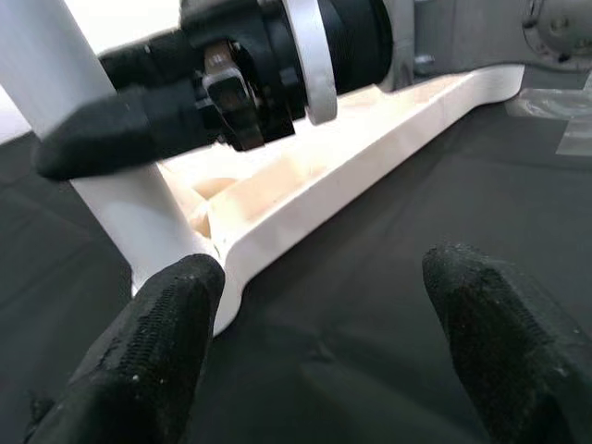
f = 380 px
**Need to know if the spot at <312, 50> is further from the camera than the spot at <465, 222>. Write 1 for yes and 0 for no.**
0

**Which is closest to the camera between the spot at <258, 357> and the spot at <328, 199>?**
the spot at <258, 357>

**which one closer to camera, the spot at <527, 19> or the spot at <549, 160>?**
the spot at <527, 19>

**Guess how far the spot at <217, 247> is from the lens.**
24.2 cm

